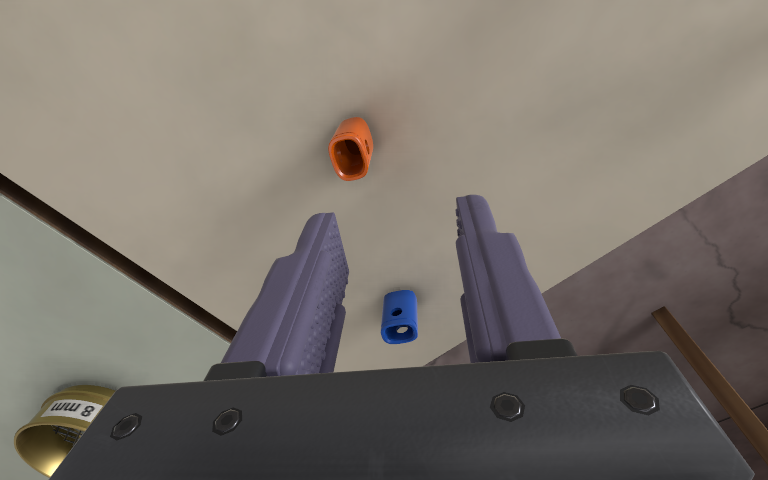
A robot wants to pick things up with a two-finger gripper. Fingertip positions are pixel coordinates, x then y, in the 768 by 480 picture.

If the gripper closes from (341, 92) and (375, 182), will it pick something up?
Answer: Yes

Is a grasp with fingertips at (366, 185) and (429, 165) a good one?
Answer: No

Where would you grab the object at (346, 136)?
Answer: [[320, 149], [390, 133]]

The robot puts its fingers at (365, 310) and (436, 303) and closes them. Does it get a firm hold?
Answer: Yes

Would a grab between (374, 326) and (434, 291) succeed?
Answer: Yes

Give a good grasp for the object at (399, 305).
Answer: [[365, 308], [436, 304]]

